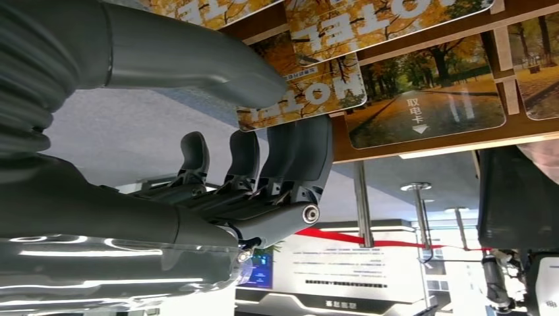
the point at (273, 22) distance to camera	3.6 inches
